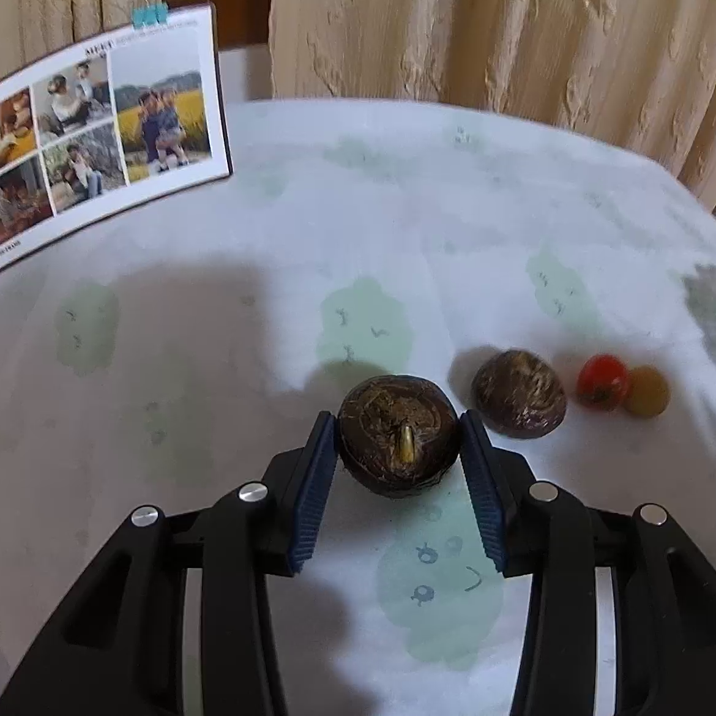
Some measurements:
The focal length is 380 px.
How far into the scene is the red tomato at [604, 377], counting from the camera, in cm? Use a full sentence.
The red tomato at [604, 377] is at a depth of 14.8 cm.
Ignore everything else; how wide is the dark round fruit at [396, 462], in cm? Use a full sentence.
The width across the dark round fruit at [396, 462] works out to 3.6 cm.
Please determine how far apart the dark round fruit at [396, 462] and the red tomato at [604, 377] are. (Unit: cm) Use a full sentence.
The distance separating the dark round fruit at [396, 462] and the red tomato at [604, 377] is roughly 10.4 cm.
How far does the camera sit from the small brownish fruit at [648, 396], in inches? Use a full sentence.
The small brownish fruit at [648, 396] has a depth from the camera of 5.7 in.
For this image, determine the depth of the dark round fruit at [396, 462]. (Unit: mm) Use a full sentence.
The depth of the dark round fruit at [396, 462] is 101 mm.
